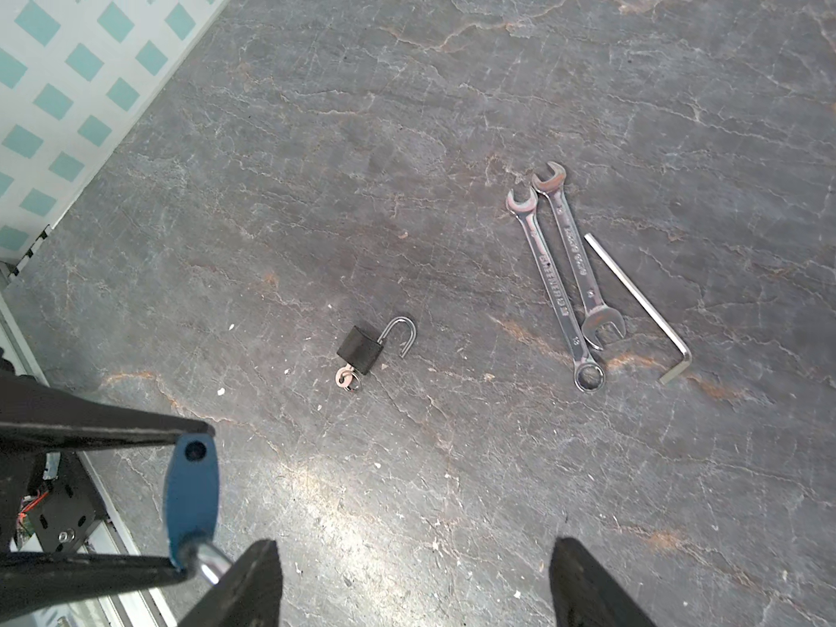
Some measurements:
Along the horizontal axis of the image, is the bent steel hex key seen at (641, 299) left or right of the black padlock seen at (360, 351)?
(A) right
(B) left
A
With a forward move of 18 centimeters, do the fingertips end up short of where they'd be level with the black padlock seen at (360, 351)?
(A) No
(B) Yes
B
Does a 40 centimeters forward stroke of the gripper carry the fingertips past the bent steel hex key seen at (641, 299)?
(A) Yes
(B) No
A
